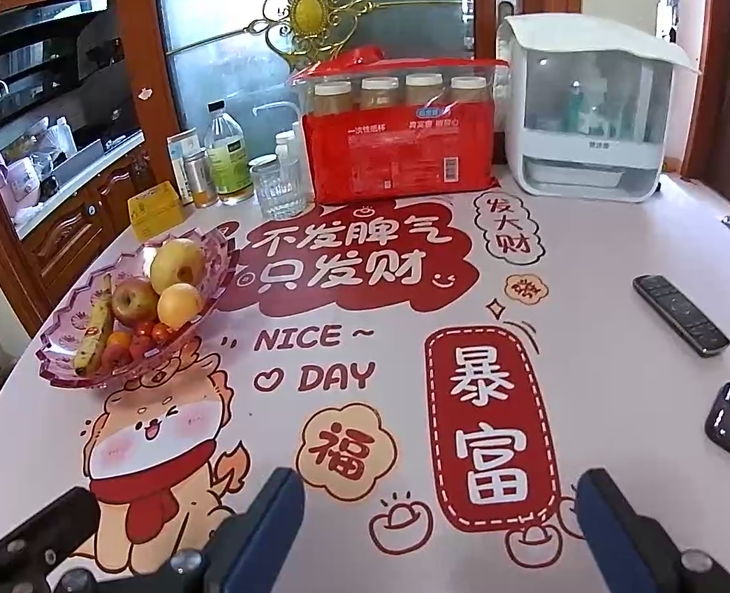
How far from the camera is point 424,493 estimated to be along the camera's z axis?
0.276 metres

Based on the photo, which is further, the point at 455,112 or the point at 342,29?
the point at 342,29

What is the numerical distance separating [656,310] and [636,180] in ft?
1.013

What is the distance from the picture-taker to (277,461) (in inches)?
12.45

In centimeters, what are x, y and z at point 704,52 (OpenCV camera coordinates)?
(220.6, -187.3, 192.6)

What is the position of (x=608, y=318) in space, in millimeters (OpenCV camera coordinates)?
(248, 17, 389)

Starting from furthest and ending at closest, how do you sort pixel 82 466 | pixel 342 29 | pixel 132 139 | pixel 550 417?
pixel 132 139 > pixel 342 29 > pixel 82 466 > pixel 550 417

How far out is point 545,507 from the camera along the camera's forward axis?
0.815ft

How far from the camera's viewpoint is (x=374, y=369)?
0.381 meters

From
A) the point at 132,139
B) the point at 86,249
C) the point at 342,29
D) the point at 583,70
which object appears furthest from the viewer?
the point at 132,139

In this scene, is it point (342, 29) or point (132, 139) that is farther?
point (132, 139)

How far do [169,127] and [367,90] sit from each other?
463mm

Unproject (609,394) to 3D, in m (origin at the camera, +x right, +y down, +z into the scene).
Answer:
(0.207, 0.080, 0.314)

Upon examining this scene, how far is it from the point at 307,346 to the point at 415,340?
10.7cm

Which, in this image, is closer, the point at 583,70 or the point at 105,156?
the point at 583,70

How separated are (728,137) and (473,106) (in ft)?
9.629

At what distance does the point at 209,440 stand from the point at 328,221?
15.15 inches

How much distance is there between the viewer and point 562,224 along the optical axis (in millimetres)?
554

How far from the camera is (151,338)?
43.0cm

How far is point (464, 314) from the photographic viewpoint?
42.3 cm

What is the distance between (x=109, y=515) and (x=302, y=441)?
196 millimetres

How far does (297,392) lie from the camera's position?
0.372 m

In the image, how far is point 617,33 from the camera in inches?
18.00
